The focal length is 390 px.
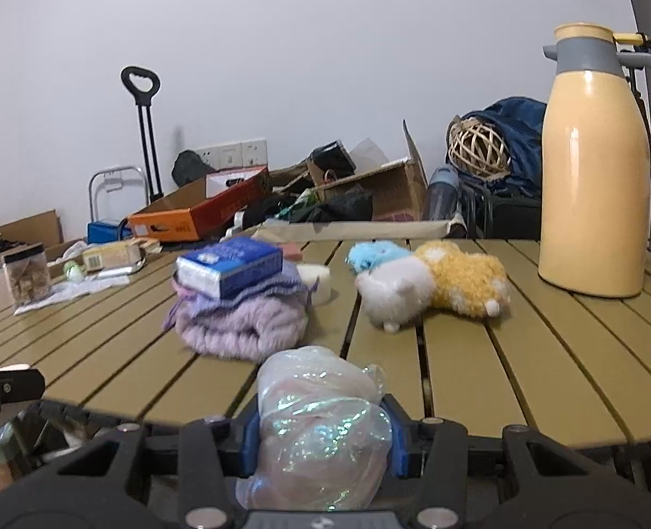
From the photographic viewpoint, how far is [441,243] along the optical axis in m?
0.371

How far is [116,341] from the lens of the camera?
0.351m

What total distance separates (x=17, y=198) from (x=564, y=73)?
6.773ft

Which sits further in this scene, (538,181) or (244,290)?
(538,181)

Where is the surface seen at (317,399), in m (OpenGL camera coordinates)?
(-0.002, -0.040, -0.113)

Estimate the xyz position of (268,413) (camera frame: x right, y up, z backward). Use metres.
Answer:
(-0.017, -0.044, -0.110)

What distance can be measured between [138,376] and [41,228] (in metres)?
1.649

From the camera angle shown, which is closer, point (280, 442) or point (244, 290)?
point (280, 442)

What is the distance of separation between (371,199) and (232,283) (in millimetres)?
541

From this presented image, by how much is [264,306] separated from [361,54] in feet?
3.760

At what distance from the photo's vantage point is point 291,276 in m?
0.317

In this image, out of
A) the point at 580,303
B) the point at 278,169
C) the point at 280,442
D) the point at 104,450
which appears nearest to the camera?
the point at 104,450

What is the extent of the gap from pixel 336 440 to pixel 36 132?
76.45 inches

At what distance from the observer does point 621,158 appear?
0.322 metres

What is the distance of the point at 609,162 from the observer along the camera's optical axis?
1.077ft

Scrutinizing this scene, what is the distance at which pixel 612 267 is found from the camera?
1.142 feet

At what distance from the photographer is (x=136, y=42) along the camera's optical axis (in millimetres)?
1232

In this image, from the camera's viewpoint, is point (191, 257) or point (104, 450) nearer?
point (104, 450)

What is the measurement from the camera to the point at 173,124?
1.303 m

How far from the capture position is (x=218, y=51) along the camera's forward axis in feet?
3.990

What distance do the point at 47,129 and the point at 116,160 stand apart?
1.508 ft

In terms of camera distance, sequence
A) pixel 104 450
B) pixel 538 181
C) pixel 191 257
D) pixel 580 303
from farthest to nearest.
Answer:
pixel 538 181 → pixel 580 303 → pixel 191 257 → pixel 104 450

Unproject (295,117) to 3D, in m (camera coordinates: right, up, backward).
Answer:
(-0.098, 0.490, -1.246)
